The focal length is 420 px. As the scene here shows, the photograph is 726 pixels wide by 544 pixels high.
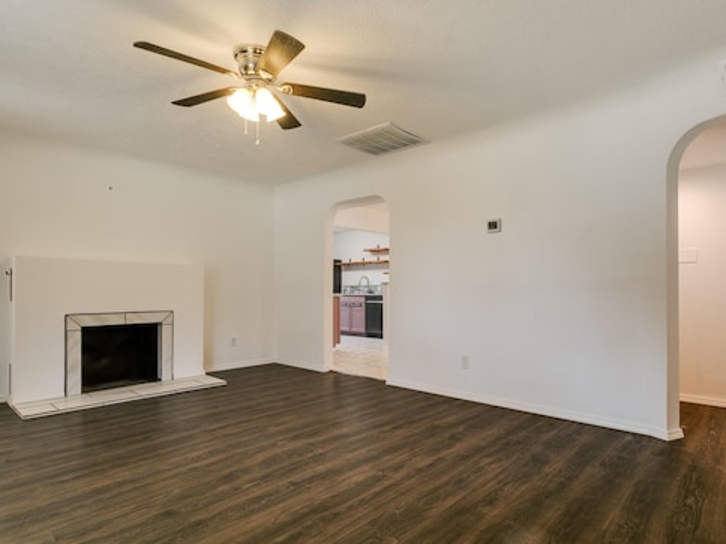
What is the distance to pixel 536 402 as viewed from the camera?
3.48 meters

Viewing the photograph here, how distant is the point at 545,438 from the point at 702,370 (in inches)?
82.9

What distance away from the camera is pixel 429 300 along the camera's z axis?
4356 mm

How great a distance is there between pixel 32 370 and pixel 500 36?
15.8 feet

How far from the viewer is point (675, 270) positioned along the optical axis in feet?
9.39

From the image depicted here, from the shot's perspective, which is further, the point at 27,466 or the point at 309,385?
the point at 309,385

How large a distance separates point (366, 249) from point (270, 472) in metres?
7.94

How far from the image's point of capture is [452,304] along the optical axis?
415 cm

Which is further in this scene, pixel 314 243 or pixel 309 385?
pixel 314 243

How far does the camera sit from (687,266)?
12.5 feet

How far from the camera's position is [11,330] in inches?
166

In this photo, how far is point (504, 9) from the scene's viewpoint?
2184 millimetres

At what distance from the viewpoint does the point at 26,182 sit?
14.6 ft

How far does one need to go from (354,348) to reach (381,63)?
5.60 metres

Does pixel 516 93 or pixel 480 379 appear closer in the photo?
pixel 516 93

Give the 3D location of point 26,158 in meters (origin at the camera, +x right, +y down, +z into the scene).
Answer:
(-3.28, -1.11, 4.47)

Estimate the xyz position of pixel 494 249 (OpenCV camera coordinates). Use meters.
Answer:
(1.26, -0.21, 3.85)

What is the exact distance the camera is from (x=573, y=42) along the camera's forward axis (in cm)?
242

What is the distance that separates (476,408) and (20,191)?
4.89m

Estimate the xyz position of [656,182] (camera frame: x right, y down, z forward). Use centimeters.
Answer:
(214, -65, 287)

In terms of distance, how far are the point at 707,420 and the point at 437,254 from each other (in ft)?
9.08

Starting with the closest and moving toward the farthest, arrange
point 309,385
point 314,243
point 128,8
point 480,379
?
point 128,8, point 480,379, point 309,385, point 314,243

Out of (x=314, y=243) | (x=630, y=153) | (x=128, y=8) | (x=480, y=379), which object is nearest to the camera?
(x=128, y=8)
